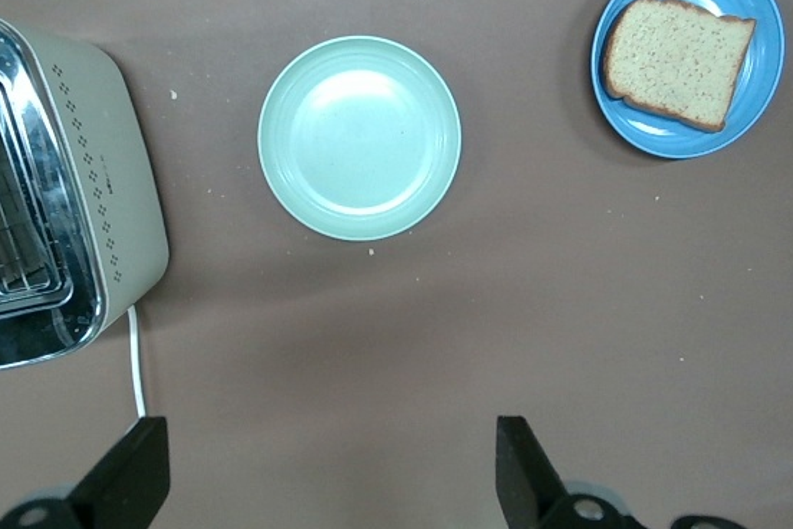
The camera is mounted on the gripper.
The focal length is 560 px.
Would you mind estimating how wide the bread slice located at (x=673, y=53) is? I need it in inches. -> 5.4 inches
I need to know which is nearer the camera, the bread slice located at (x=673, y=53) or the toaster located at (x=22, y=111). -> The toaster
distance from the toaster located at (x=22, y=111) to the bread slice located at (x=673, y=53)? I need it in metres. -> 0.573 metres
